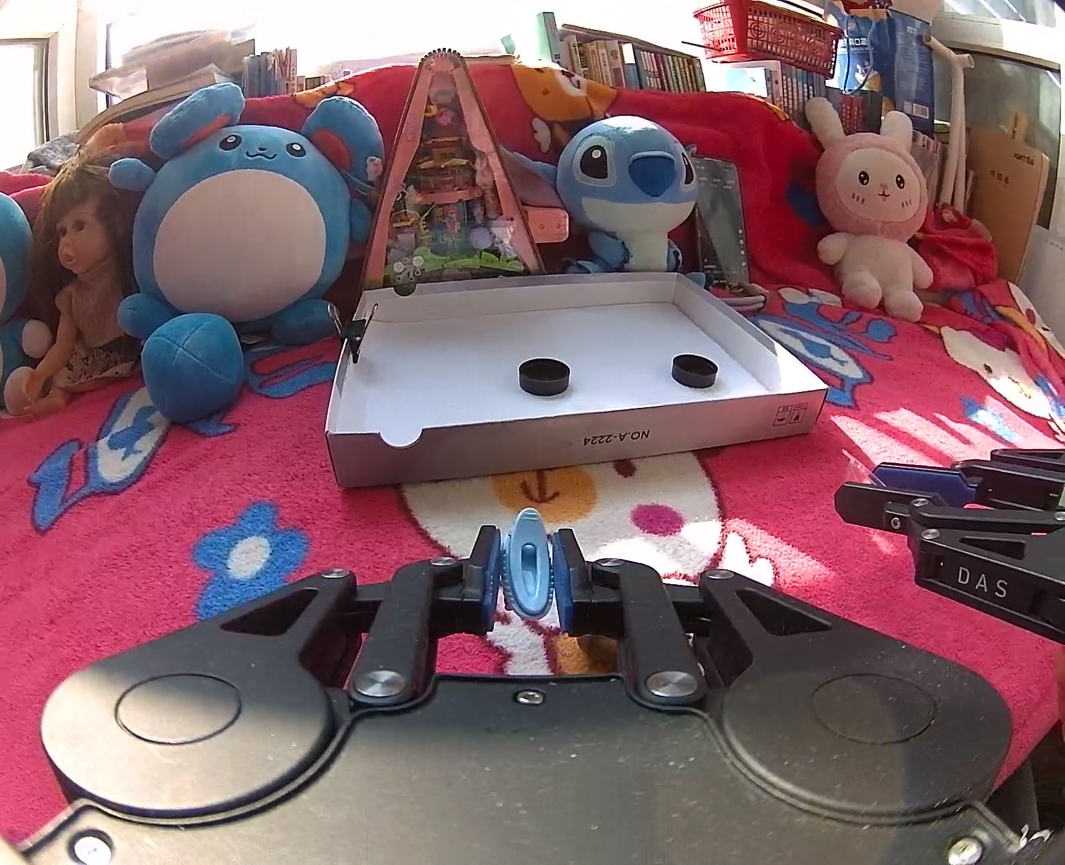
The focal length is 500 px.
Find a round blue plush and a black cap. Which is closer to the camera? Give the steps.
Round blue plush: at (194, 358), depth ≈ 27.0 cm
Black cap: at (541, 376), depth ≈ 32.4 cm
Comparison: 27.0 < 32.4
Closer to the camera: round blue plush
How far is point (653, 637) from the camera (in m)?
0.072
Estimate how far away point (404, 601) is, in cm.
8.5
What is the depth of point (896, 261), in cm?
49.2
